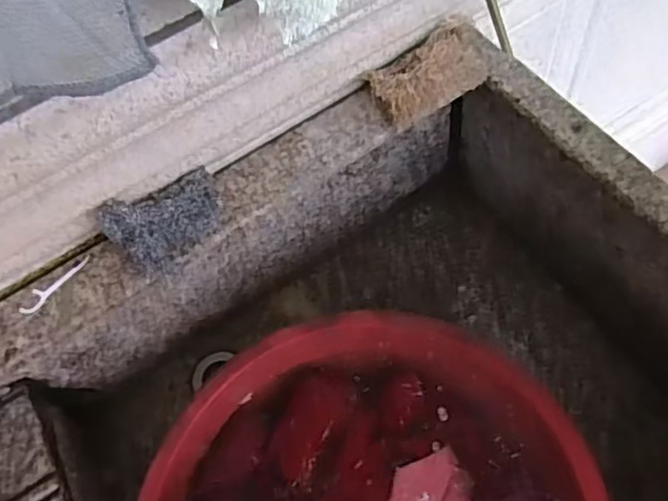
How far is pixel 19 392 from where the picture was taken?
61.0 centimetres

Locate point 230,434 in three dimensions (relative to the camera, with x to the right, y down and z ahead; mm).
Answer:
(-95, 171, 582)

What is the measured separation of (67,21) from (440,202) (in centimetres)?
51.6

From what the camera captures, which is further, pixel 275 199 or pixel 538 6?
pixel 538 6

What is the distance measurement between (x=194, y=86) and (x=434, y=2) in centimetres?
23.9

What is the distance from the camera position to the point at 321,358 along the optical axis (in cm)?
58.3

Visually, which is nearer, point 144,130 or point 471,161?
point 144,130

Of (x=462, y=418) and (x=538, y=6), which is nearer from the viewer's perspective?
(x=462, y=418)

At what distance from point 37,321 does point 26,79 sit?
0.793 feet

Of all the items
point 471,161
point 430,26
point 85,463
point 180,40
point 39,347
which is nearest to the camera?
point 180,40

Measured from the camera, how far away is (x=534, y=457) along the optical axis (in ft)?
1.739

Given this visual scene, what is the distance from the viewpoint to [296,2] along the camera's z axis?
402mm

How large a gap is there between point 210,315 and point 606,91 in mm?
641

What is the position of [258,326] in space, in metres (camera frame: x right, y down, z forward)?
(-0.085, 0.087, 0.720)

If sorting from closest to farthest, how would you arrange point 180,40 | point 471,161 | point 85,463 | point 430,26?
1. point 180,40
2. point 430,26
3. point 85,463
4. point 471,161

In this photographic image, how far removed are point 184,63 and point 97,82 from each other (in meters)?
0.107

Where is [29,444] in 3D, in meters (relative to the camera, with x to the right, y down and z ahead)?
(-0.275, 0.176, 0.577)

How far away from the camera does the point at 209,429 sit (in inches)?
22.18

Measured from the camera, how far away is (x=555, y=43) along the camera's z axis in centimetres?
73.5

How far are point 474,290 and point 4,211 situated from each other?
0.470m

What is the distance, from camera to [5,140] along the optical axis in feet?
1.421

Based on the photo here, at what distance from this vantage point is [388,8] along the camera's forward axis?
0.541 metres

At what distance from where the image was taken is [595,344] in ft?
2.150
